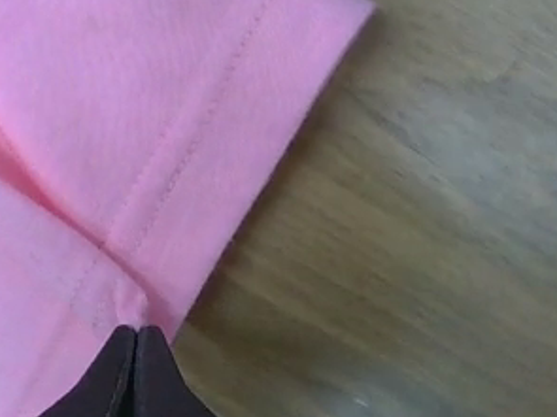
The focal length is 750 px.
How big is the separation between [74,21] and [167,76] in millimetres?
23

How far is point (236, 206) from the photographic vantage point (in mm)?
159

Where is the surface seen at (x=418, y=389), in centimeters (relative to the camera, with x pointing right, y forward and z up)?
(3.0, 16.9, -4.0)

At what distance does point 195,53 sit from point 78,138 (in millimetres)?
31

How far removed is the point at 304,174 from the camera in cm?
16.2

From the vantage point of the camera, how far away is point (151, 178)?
0.517ft

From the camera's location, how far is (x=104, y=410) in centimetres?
9.6

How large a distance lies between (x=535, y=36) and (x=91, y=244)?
0.099 metres

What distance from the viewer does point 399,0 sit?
0.155 metres

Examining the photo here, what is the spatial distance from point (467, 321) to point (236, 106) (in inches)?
2.63

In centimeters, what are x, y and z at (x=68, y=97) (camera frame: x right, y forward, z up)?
(-4.5, 15.6, 2.4)

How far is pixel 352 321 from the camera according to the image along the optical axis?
167mm

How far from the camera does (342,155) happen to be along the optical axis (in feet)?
0.526

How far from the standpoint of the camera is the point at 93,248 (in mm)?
162

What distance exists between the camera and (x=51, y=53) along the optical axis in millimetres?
154

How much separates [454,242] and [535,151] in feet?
0.078

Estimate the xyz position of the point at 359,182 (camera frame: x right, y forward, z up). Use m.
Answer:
(0.016, 0.161, 0.005)
